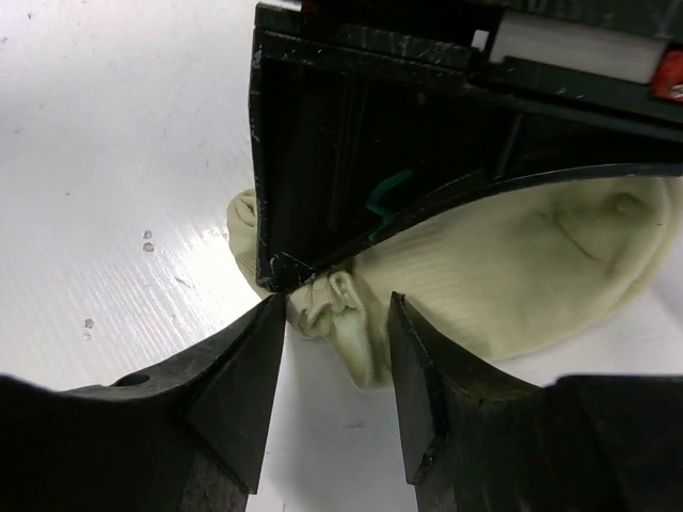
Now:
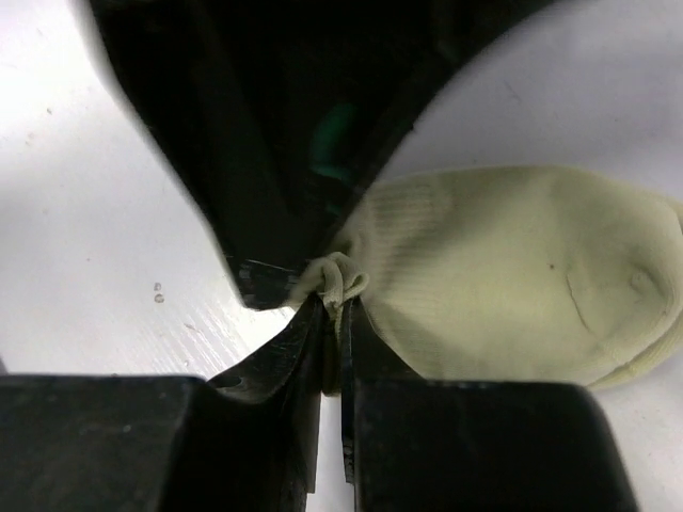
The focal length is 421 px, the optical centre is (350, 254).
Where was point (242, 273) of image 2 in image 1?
moved
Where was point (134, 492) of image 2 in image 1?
on the gripper
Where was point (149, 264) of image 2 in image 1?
[141, 209]
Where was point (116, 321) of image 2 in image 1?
[96, 264]
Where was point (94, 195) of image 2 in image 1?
[81, 124]
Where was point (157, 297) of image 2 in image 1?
[146, 245]
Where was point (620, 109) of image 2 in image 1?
hidden
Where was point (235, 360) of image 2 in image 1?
[226, 320]
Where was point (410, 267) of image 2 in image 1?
[417, 255]
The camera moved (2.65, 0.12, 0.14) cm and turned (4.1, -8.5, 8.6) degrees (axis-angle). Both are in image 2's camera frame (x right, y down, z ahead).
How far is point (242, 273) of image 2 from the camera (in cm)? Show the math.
In image 1: it moved, so can't triangulate
Depth by eye ≈ 10.5 cm
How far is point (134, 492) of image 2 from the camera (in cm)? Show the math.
In image 1: it moves with the camera, so can't triangulate
Depth by eye ≈ 2.9 cm
